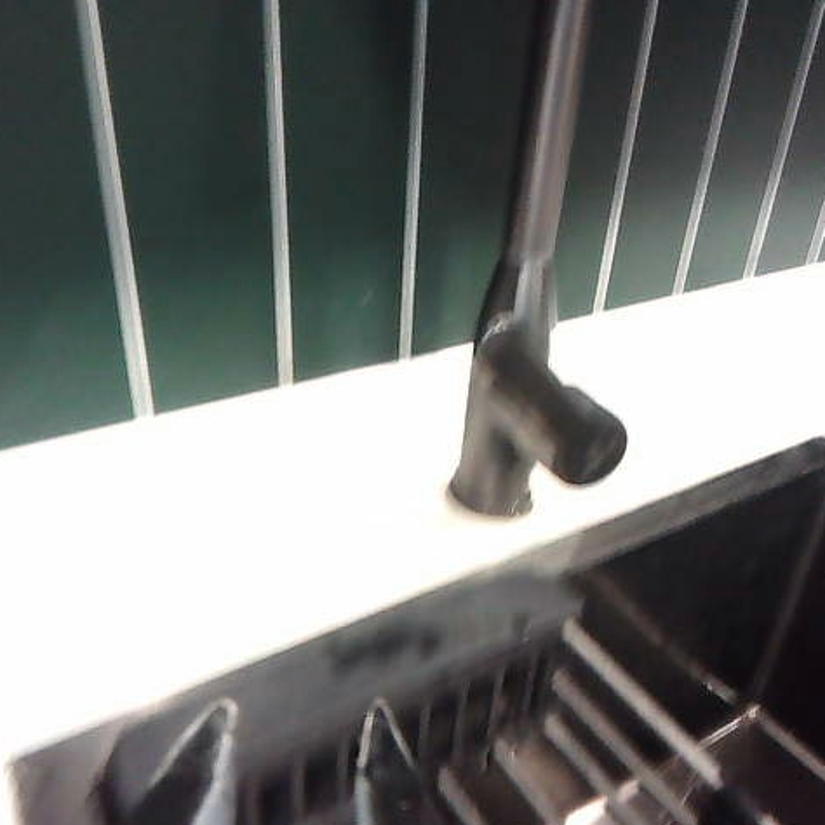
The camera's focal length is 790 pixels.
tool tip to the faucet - 11.0 inches
